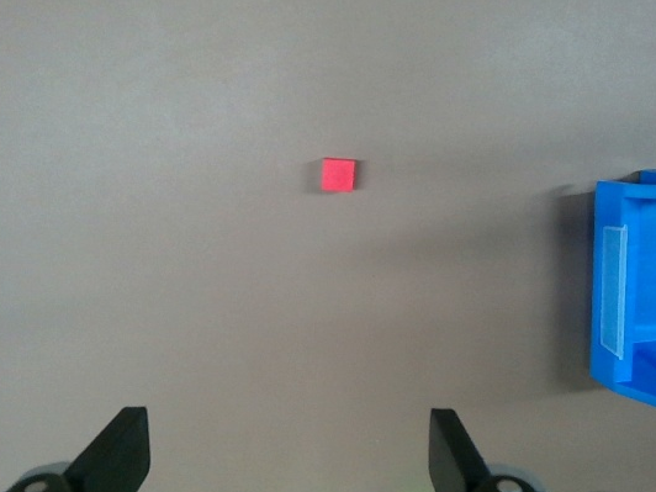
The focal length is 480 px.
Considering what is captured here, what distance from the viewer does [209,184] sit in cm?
57.0

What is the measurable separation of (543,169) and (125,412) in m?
0.54

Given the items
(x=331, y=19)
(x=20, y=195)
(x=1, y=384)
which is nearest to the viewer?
(x=331, y=19)

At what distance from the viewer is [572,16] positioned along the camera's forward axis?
52.8 centimetres

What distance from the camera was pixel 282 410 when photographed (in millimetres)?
636

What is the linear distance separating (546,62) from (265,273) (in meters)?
0.40

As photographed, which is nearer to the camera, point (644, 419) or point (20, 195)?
point (20, 195)

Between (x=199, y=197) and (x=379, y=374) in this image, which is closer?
(x=199, y=197)

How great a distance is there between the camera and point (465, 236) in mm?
584

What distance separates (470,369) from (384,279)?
0.17 meters

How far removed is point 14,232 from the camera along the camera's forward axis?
0.58 meters

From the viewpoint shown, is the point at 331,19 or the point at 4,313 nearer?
the point at 331,19

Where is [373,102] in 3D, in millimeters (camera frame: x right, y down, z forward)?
(51, -163, 552)

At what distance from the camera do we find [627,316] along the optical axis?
1.761 ft

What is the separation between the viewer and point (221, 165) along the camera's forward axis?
0.56 meters

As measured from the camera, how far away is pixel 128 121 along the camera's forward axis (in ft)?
1.81

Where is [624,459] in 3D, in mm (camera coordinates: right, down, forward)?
(407, 293, 648)

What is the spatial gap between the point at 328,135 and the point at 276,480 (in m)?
0.48

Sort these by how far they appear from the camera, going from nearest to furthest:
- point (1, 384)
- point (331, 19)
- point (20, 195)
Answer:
1. point (331, 19)
2. point (20, 195)
3. point (1, 384)

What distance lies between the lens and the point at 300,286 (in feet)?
1.96

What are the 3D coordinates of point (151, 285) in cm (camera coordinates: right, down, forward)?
(-22.3, 5.0, 59.7)

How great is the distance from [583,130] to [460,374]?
33.2 cm

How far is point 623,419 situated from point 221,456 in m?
0.55
